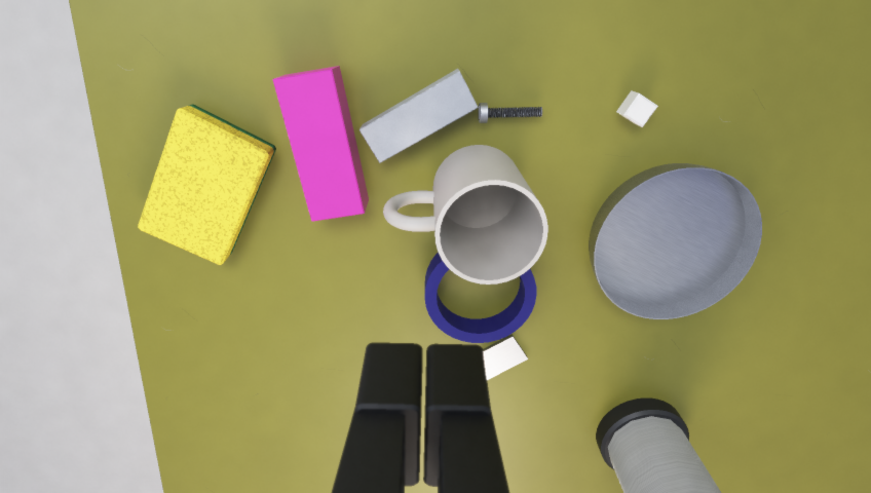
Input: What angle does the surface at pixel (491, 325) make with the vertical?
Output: 0°.
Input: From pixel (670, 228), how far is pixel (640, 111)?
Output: 11.1 centimetres.
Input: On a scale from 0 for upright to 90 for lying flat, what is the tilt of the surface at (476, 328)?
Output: 1°.
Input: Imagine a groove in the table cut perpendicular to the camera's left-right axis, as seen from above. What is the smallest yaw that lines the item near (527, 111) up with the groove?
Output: 89°.
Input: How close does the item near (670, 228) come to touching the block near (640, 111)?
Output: 3.8 centimetres.
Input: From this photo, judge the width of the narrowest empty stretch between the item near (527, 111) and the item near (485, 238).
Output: 1.8 centimetres.
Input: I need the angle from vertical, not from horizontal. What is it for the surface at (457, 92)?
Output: 90°.
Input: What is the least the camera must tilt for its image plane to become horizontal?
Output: 24°.
